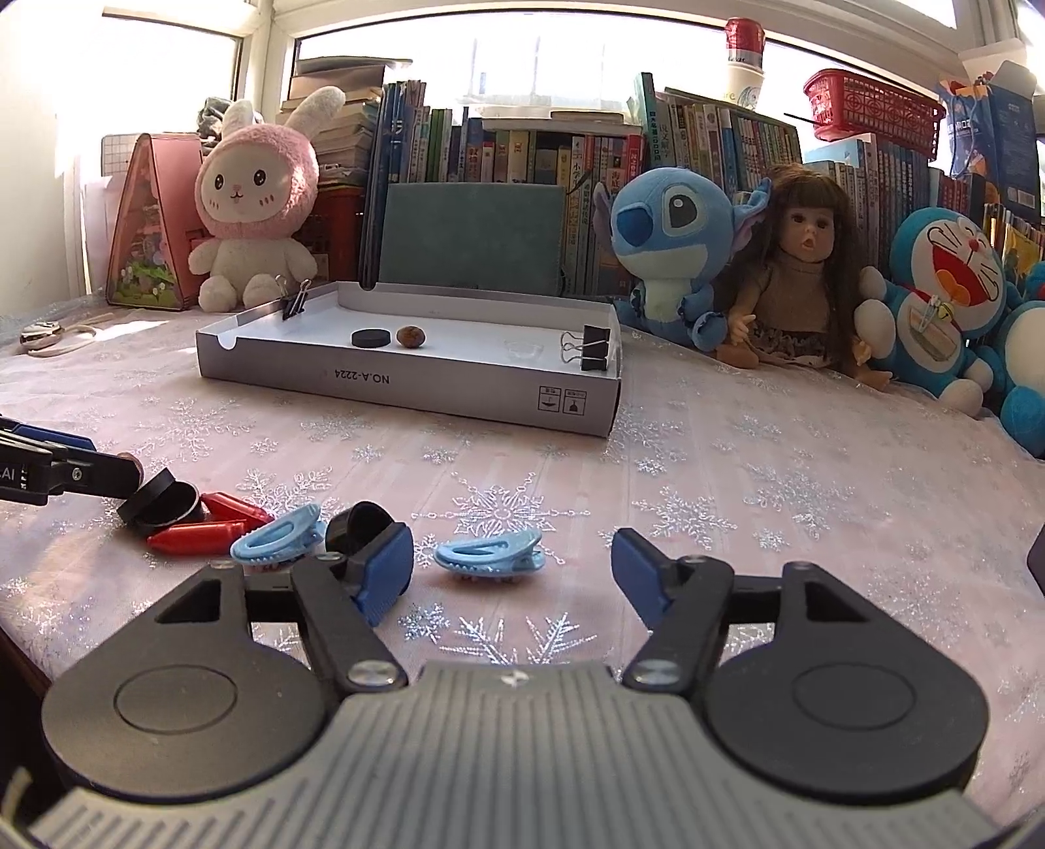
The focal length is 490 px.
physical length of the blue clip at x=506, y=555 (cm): 3.4
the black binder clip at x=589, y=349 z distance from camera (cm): 37.3
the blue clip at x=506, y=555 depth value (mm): 163
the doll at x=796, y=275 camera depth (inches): 17.5
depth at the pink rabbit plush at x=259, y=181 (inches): 17.9
